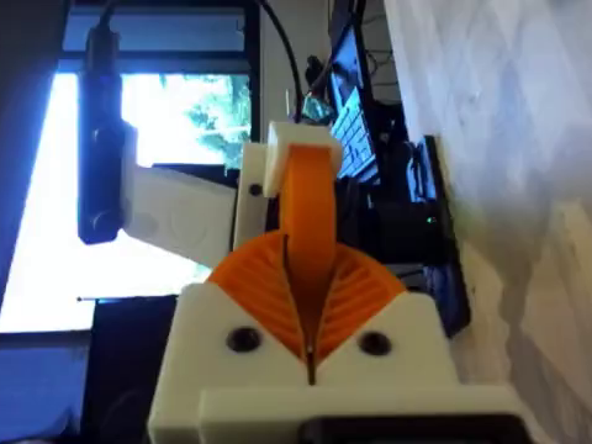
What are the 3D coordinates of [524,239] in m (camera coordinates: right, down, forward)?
(0.156, 0.012, 0.305)

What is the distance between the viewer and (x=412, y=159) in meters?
0.501

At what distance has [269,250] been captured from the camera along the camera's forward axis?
0.174 meters

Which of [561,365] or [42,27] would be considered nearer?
[561,365]

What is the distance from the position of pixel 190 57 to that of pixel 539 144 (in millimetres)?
2729

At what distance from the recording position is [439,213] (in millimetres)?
433

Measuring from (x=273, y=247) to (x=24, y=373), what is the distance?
7.449ft

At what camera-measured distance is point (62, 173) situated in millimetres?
2431

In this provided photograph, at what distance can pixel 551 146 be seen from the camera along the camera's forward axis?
272mm

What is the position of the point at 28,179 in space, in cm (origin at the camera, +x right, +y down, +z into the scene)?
(-139.3, -22.3, 237.2)

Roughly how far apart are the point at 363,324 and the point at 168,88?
2860mm

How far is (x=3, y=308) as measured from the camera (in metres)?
2.140

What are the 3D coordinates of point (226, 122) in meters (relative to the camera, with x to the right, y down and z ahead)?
(-0.414, -0.592, 2.683)

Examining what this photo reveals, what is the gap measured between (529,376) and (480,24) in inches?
10.67

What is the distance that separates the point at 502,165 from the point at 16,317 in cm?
236.5

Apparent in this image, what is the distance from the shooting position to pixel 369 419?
0.340ft

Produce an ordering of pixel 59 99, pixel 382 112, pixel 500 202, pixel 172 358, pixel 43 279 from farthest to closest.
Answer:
1. pixel 59 99
2. pixel 43 279
3. pixel 382 112
4. pixel 500 202
5. pixel 172 358

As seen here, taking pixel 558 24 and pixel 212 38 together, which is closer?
pixel 558 24

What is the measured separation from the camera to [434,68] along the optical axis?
1.513 feet

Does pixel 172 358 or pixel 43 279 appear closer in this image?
pixel 172 358

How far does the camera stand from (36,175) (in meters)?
2.410

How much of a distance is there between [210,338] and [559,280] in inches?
9.05

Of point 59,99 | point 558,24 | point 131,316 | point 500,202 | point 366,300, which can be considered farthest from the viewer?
point 59,99
